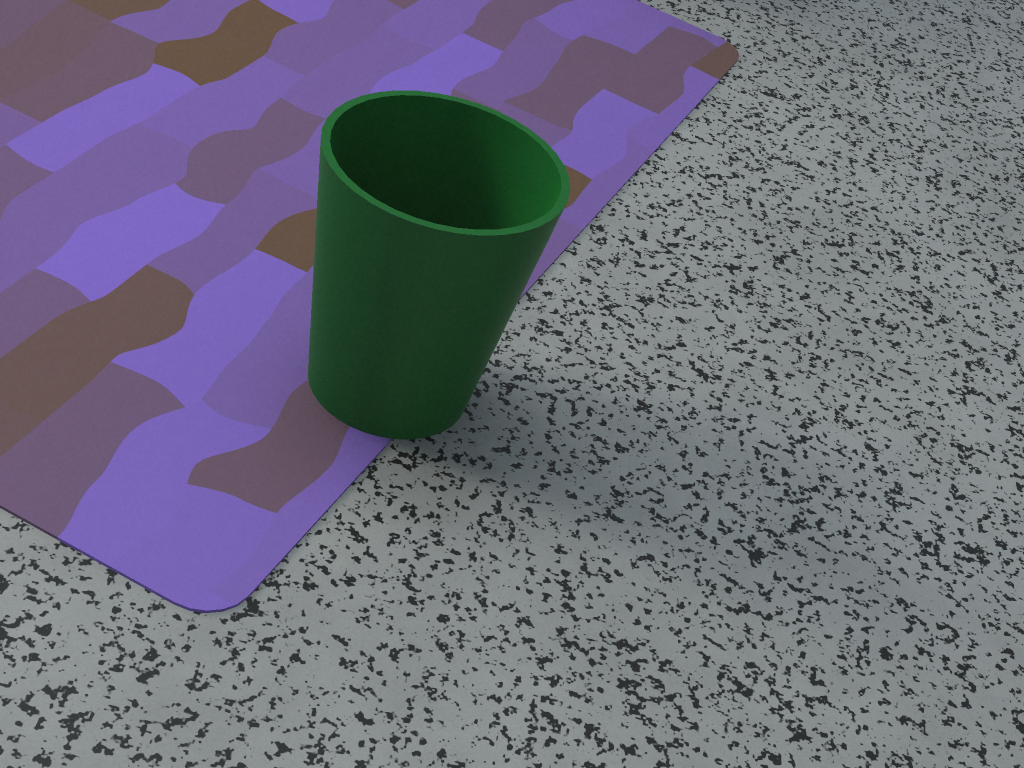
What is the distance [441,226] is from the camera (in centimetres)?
51.0

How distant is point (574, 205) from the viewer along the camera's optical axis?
2.364 ft

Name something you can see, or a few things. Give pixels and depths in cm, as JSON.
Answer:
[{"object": "cup", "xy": [411, 275], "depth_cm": 52.2}]

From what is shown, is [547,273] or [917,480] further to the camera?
[547,273]

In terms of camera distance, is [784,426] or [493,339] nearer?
[493,339]

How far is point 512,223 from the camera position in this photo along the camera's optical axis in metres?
0.58

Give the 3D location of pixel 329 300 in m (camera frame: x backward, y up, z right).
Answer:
(-0.549, 0.027, -0.059)

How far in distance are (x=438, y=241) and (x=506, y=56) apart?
318 millimetres

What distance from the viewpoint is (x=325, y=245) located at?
540 mm

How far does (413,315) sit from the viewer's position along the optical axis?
1.752 ft

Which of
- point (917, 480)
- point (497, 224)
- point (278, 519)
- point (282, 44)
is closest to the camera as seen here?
point (278, 519)

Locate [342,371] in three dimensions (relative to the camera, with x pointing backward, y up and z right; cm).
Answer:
(-56.2, 0.4, -5.6)

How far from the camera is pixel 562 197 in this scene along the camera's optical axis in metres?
0.54

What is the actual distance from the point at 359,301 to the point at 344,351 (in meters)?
0.03

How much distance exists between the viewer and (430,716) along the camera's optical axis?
490 mm

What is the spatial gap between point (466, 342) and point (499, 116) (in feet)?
0.26

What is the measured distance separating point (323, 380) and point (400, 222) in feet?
0.28

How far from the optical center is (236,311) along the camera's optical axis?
609mm
